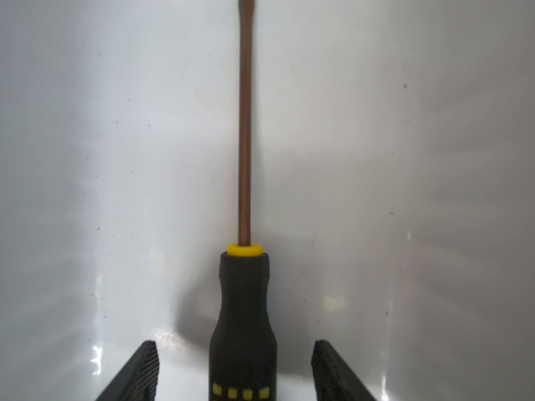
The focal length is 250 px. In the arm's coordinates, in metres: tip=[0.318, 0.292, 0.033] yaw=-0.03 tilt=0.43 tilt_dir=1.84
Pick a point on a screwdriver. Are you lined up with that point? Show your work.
Screwdriver: pixel (244, 347)
Going straight down, the gripper lands at: (238, 354)
Offset right in the picture ≈ 0.003 m
Offset up in the picture ≈ 0.006 m
Picture right, in the arm's axes = (cos(yaw), sin(yaw)) = (cos(-0.03), sin(-0.03)) = (1.000, -0.030)
Picture up, in the arm's axes = (-sin(yaw), cos(yaw)) = (0.030, 1.000)
Move = offset right × picture right + offset up × picture up = 0.003 × (1.000, -0.030) + 0.006 × (0.030, 1.000) = (0.003, 0.006) m
New position = tip + move = (0.318, 0.292) + (0.003, 0.006) = (0.321, 0.298) m
Length of the move = √(0.003² + 0.006²) = 0.007 m
Lined up (within 0.02 m)? 0.007 < 0.02, so yes
